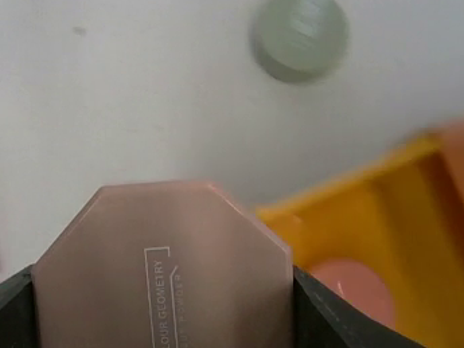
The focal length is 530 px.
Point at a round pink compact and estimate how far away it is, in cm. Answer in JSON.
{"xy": [351, 289], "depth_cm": 28.6}
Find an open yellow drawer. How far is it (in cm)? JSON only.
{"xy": [406, 234], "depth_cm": 31.4}
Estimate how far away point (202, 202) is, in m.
0.13
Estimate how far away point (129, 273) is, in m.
0.12
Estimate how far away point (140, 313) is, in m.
0.12
